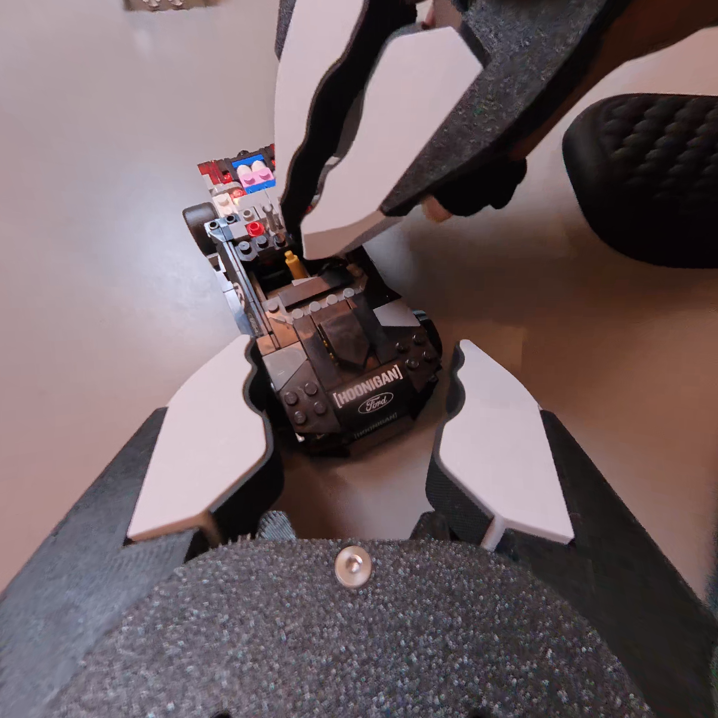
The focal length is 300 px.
**How far into the scene is the partly stripped black lego car at (341,349), counting from the camera?
A: 0.06 meters
B: 0.12 meters**
B

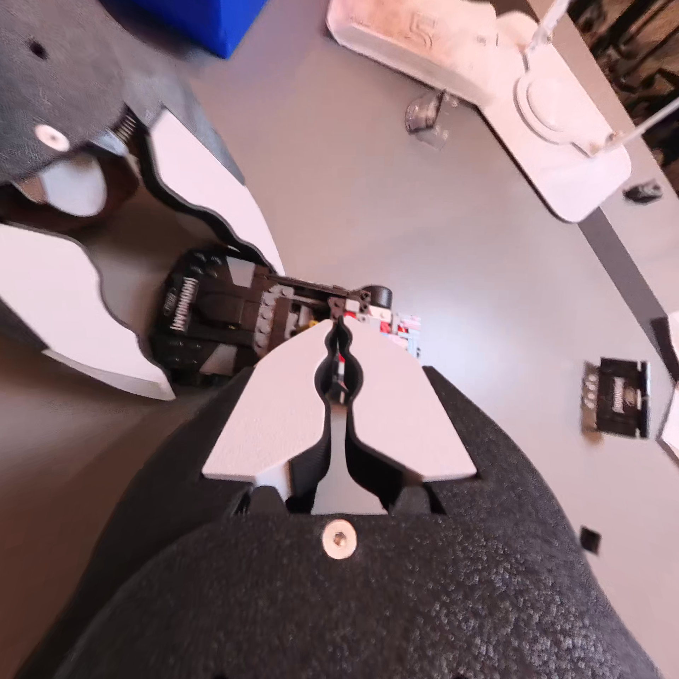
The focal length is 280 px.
**How far into the scene is point (64,112), counting from the camera?
A: 0.17 meters
B: 0.05 meters
C: 0.09 meters**
C

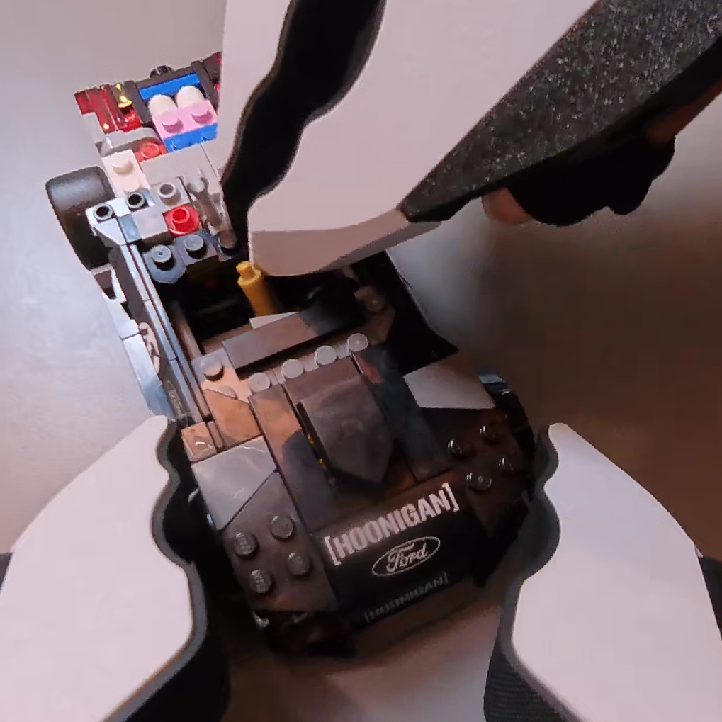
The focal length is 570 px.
**How far into the scene is the lego car at (346,489), counting from the camera?
A: 0.02 meters
B: 0.05 meters
C: 0.25 meters
D: 0.11 meters**
D

